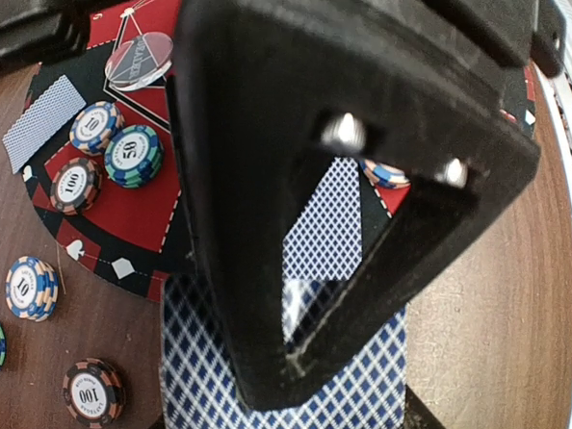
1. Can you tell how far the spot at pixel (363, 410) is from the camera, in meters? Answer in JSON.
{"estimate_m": 0.065}
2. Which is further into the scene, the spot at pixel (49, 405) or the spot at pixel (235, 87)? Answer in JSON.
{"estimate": "spot at pixel (49, 405)"}
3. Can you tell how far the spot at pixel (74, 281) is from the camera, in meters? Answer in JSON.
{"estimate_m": 0.175}
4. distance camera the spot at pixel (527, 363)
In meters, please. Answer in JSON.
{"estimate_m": 0.141}
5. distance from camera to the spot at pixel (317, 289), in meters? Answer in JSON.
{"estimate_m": 0.066}
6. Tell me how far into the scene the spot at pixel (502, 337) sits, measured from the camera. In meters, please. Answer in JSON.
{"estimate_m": 0.148}
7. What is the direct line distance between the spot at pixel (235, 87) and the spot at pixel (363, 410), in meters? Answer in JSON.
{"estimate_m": 0.072}
